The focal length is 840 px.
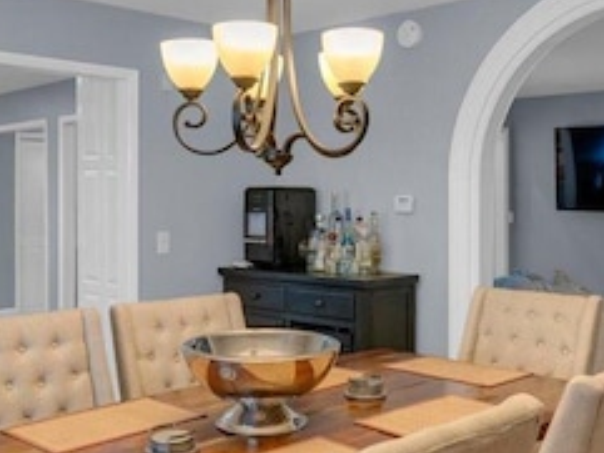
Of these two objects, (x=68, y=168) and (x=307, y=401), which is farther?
(x=68, y=168)

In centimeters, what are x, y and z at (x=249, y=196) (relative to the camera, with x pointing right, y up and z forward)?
(-29, 16, 468)

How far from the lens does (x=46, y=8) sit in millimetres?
3971

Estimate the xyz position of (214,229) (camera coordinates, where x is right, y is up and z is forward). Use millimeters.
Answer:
(-483, -22, 4675)

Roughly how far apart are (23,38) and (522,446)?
3236 millimetres

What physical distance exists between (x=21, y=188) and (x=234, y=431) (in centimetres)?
641

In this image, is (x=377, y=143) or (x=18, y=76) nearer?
(x=377, y=143)

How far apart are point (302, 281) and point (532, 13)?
1625mm

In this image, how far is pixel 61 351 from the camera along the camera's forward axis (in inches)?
97.9

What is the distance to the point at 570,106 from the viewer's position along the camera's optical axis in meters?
7.64

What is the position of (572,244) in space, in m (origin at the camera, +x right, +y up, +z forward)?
(2.45, -0.17, 7.59)

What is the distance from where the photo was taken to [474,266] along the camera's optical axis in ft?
12.8

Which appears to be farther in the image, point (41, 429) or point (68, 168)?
point (68, 168)

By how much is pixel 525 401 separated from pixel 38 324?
1.58 metres

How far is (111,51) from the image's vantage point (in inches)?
166

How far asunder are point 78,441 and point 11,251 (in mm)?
6617

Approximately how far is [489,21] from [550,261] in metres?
4.32

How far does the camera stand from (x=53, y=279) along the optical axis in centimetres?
739

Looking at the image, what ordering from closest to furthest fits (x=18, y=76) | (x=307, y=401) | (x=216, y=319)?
1. (x=307, y=401)
2. (x=216, y=319)
3. (x=18, y=76)

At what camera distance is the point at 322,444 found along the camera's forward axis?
6.26ft

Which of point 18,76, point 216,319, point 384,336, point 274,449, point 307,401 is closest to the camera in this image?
point 274,449

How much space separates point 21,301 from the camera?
8.02 metres

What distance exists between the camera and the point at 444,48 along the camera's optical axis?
406cm
